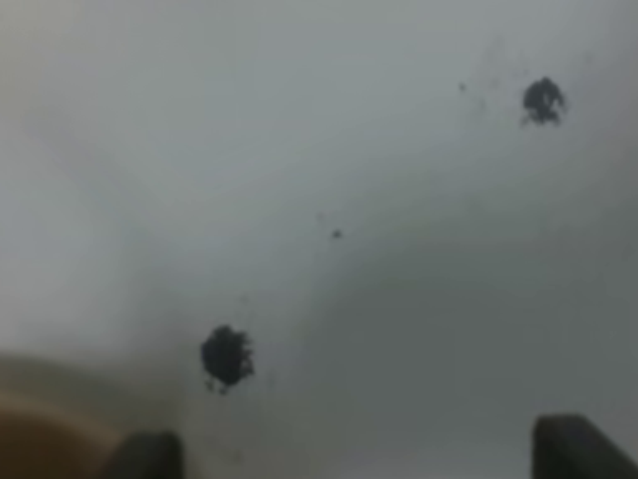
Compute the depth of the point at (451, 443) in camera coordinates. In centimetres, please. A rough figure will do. 18
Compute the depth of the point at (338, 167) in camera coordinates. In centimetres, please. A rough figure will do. 17
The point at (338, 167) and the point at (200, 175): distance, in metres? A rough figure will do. 0.02
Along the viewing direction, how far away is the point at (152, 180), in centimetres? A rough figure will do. 17
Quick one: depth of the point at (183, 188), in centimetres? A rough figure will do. 17
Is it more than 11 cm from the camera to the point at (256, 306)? yes
